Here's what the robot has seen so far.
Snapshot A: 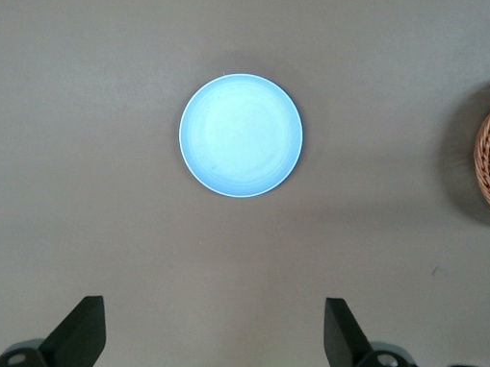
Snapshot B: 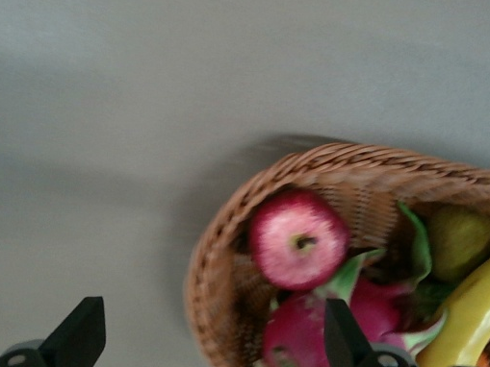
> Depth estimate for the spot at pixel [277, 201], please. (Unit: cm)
25.9 cm
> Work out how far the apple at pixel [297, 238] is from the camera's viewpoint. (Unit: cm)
25.4 cm
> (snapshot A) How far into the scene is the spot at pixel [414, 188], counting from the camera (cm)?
63.1 cm
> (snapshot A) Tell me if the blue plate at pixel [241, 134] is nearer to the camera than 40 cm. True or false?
false
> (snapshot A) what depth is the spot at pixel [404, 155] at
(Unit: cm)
62.1 cm
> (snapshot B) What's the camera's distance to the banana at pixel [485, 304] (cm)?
28.1 cm
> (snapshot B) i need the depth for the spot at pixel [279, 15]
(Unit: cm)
29.8 cm
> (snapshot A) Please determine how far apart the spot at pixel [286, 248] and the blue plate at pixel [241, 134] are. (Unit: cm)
21.4 cm
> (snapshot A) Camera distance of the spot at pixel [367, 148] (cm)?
62.1 cm
